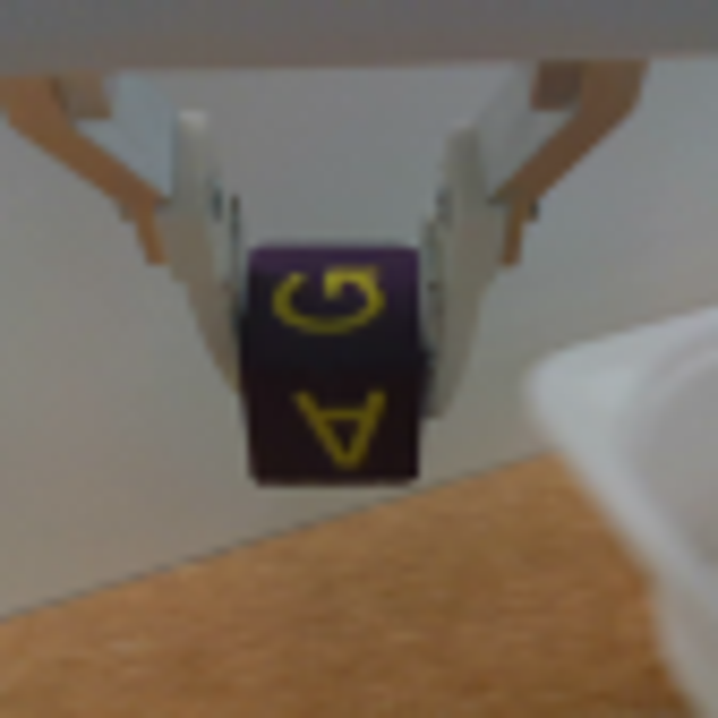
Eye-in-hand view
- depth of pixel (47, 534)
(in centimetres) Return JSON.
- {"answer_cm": 39.9}
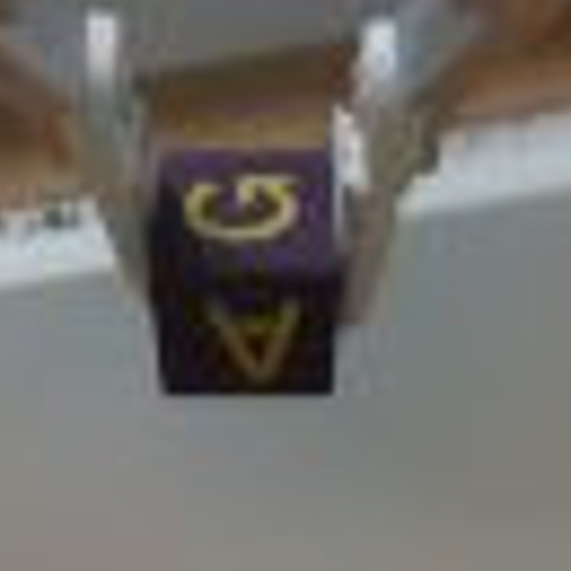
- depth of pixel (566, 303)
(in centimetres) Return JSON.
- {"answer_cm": 29.8}
